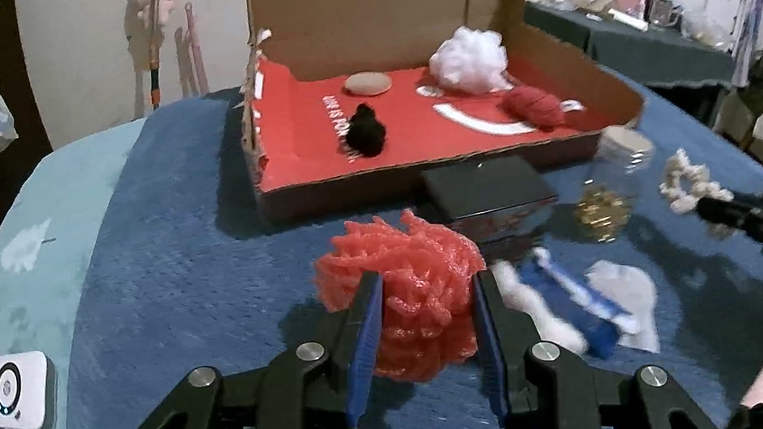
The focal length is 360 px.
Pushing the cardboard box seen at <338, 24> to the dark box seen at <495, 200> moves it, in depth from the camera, closer
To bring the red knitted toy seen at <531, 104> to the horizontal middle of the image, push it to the left.
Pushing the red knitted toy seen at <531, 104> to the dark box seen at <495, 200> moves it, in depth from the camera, closer
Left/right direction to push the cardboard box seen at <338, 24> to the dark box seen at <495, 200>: right.
